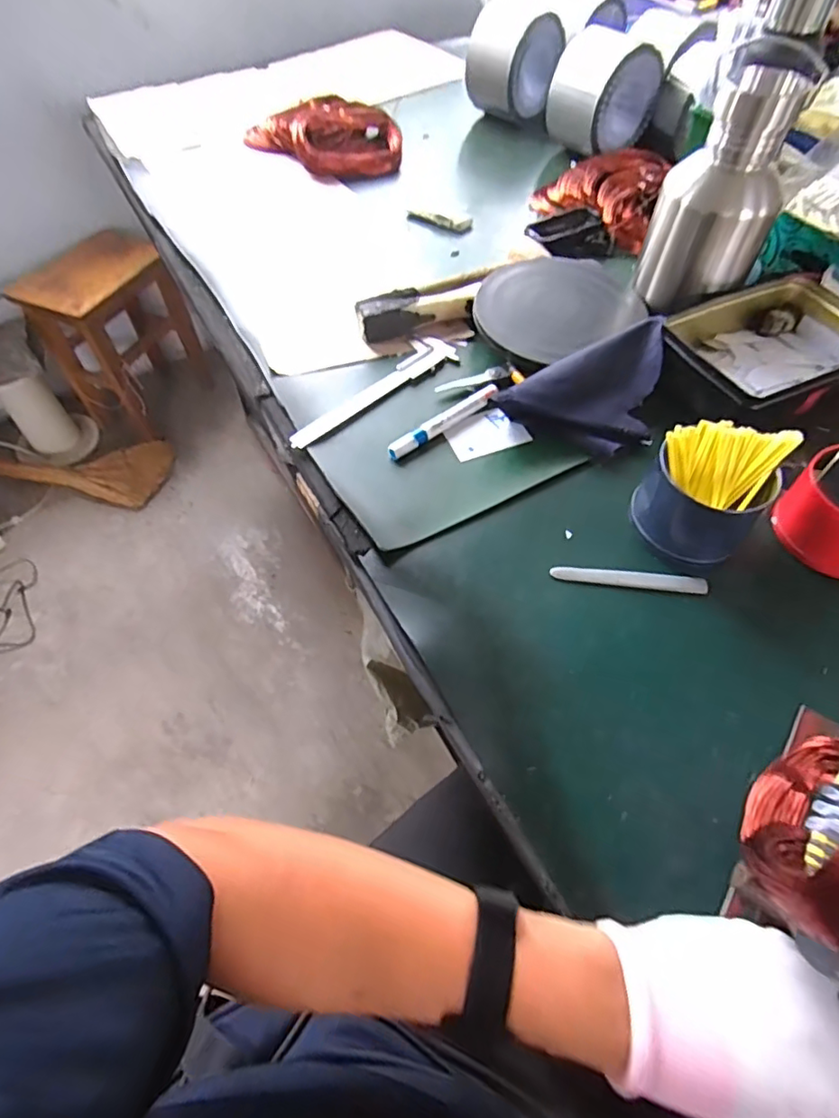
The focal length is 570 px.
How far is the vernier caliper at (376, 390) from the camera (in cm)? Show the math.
Endpoints: (289, 441), (452, 345)
True size ≈ 20.6 cm
Size in pixels = √((452 − 289)² + (441 − 345)²) = 189 px
Depth = focal length × true size ÷ size in pixels = 570 × 20.6 ÷ 189 = 62.1 cm
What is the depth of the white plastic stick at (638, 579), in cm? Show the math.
Endpoints: (548, 572), (708, 587)
True size ≈ 13.9 cm
Size in pixels = √((708 − 548)² + (587 − 572)²) = 161 px
Depth = focal length × true size ÷ size in pixels = 570 × 13.9 ÷ 161 = 49.2 cm
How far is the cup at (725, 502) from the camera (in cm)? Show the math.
Endpoints: (743, 427), (669, 560)
True size ≈ 13.2 cm
Size in pixels = √((743 − 669)² + (560 − 427)²) = 152 px
Depth = focal length × true size ÷ size in pixels = 570 × 13.2 ÷ 152 = 49.5 cm
